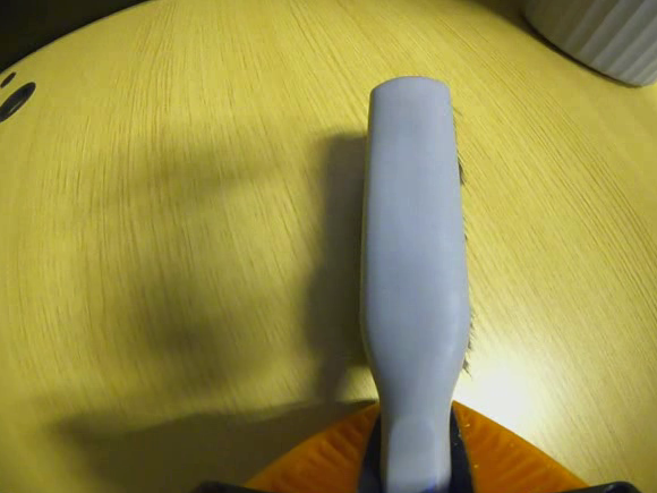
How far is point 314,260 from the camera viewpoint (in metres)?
0.176

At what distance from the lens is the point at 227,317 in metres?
0.165

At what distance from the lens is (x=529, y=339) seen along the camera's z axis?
6.21 inches

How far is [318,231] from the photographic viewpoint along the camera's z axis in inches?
7.14

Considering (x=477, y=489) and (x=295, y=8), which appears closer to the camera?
(x=477, y=489)

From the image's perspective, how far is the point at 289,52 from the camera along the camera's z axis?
23.5 centimetres

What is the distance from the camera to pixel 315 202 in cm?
18.8

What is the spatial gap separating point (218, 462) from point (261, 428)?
3.3 cm

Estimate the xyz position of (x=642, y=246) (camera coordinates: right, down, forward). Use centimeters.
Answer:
(20.8, 0.0, 17.6)

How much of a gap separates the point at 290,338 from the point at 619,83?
1.293 feet

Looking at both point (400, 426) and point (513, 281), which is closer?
point (400, 426)

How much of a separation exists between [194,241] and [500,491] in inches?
6.85

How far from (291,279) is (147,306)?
0.252 ft

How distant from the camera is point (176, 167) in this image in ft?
0.640

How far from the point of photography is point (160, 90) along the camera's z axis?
0.723ft

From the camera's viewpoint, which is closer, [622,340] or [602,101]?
[622,340]

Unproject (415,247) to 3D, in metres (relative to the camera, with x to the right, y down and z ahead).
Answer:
(0.027, 0.000, 0.111)
